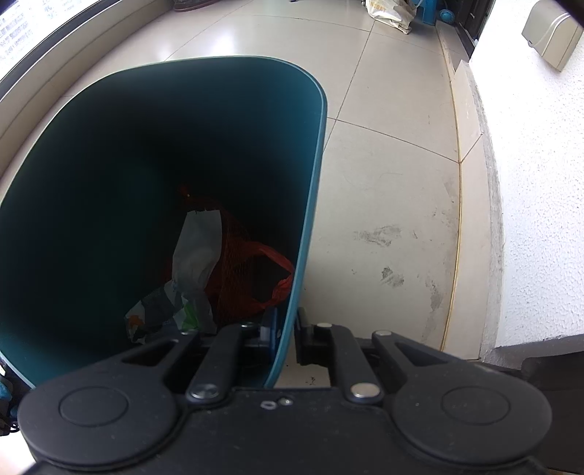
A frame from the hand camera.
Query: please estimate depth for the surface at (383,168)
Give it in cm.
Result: 46.0cm or so.
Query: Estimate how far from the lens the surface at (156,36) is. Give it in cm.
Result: About 74.7cm from the camera.
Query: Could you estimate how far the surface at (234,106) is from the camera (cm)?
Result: Around 16.7cm.
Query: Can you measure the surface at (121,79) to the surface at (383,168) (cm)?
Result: Best guess: 43.5cm.
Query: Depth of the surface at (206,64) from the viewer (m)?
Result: Its depth is about 0.142m.
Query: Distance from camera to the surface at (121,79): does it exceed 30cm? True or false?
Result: false
